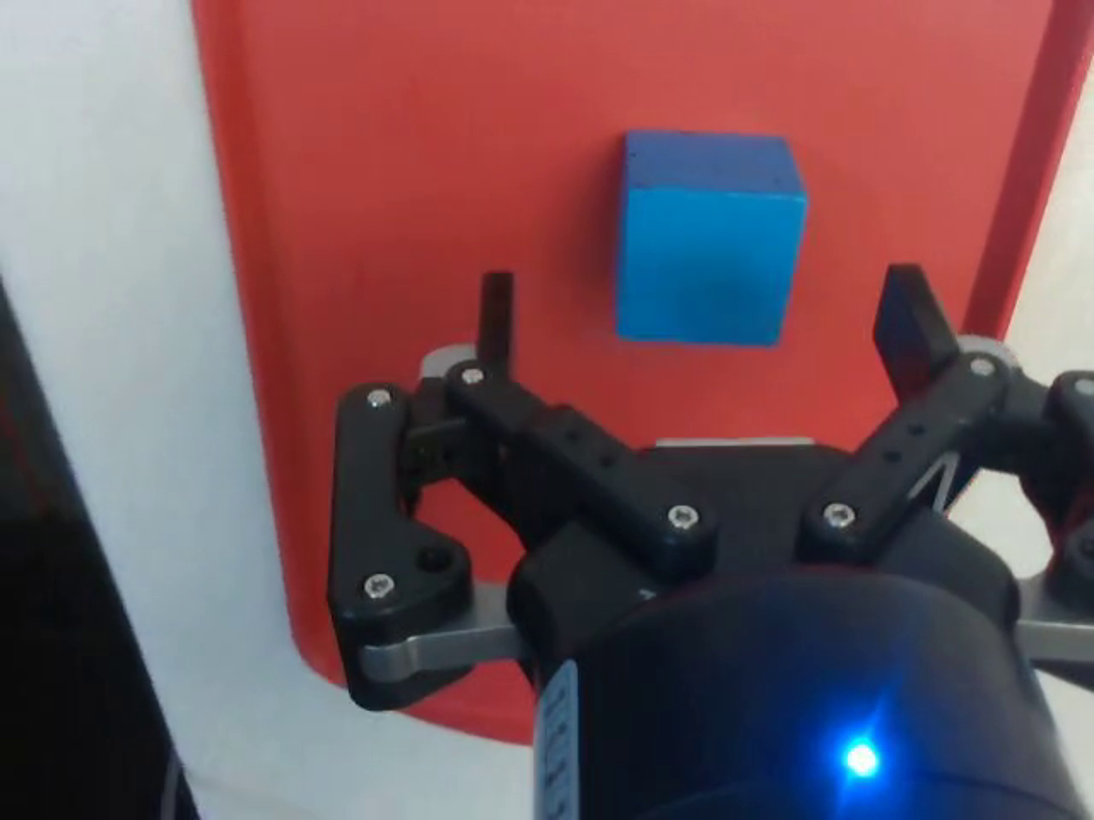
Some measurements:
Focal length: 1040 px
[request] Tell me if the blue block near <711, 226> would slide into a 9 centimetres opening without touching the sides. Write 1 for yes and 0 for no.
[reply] 1
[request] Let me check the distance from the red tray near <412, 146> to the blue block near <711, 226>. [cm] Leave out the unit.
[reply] 11.9
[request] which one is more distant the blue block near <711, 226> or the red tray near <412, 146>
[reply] red tray
